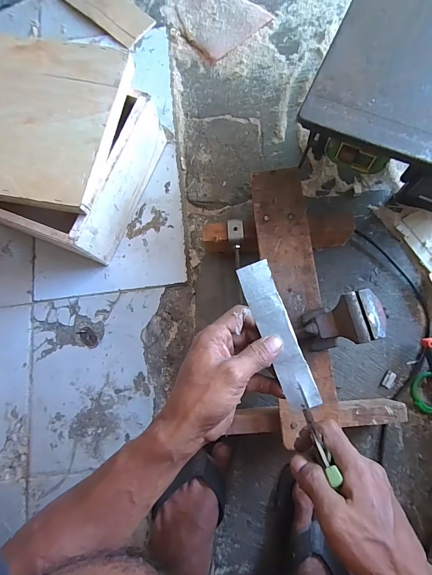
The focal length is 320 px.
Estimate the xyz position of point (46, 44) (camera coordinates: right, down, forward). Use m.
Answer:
(-0.278, -0.401, 0.541)

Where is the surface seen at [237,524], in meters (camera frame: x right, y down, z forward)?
(0.035, 0.376, 0.502)

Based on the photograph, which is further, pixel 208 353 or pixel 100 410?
pixel 100 410

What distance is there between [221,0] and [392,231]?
632 millimetres

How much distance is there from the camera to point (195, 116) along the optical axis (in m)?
0.67

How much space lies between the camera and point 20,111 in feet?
1.67

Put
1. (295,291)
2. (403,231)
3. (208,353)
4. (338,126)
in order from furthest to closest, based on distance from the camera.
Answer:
(403,231), (295,291), (338,126), (208,353)

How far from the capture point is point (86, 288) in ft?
1.99

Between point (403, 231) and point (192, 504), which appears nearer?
point (192, 504)

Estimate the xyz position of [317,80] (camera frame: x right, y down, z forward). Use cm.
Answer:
(12.1, -24.7, 37.0)

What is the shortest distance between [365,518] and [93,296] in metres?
0.52

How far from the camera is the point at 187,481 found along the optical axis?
19.14 inches

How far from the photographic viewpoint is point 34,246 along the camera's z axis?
62.7cm

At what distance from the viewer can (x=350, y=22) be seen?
0.37 metres

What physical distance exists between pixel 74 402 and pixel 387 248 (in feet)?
2.00

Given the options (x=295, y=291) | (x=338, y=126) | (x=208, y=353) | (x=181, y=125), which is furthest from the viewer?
(x=181, y=125)

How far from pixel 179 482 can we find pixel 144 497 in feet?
0.77

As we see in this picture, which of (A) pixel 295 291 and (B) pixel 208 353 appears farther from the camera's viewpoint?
(A) pixel 295 291

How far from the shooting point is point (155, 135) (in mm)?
588

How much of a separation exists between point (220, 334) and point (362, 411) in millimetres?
277

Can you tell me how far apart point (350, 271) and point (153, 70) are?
1.934 ft

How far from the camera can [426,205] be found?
0.53 metres

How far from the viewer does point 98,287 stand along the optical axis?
0.60 m
